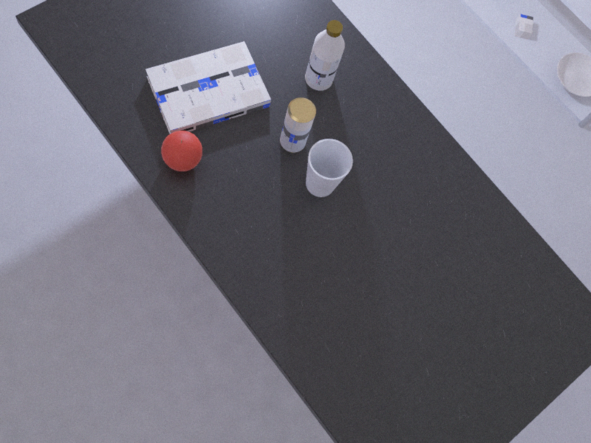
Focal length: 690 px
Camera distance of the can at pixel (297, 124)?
Approx. 128 cm

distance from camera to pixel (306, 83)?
Approx. 145 cm

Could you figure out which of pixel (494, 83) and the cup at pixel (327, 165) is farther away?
Pixel (494, 83)

